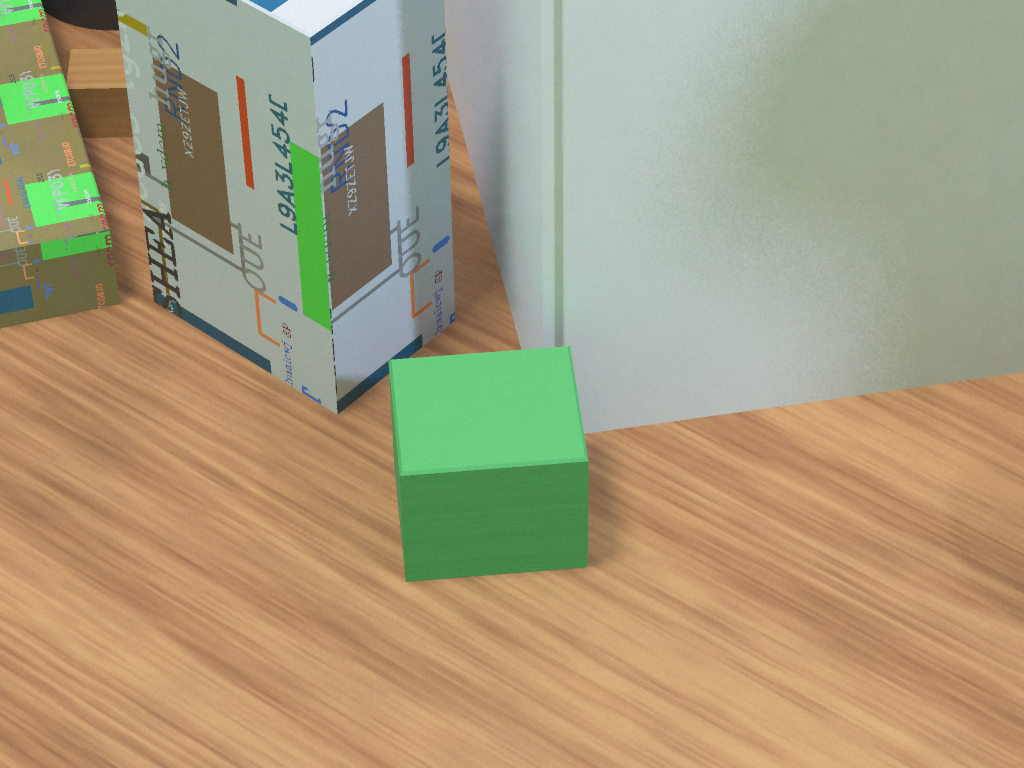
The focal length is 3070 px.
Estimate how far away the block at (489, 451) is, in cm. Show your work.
True size ≈ 7.1 cm
Edge pixels: (482, 353), (499, 573)
Size in pixels = √((499 - 482)² + (573 - 353)²) = 221 px
Distance from the camera = focal length · true size / size in pixels = 3070 · 7.1 / 221 = 98.6 cm
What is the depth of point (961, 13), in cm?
93.6
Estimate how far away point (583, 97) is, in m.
0.93
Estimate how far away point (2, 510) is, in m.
1.01
